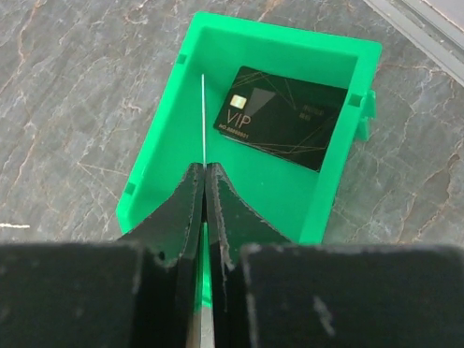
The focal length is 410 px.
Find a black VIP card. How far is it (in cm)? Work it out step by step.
Location: (280, 116)
Edge pixels: (265, 152), (291, 78)
Size in pixels = √((291 - 265)² + (152 - 78)²) = 78 px
True size ≈ 5.7 cm
Depth = focal length × true size / size in pixels = 410 × 5.7 / 78 = 30.0 cm
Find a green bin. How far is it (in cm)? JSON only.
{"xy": [155, 152], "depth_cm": 25.3}
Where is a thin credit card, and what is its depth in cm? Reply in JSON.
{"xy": [203, 119], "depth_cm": 26.9}
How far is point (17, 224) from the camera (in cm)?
37.6
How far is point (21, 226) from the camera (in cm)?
37.4
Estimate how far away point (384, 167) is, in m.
0.273
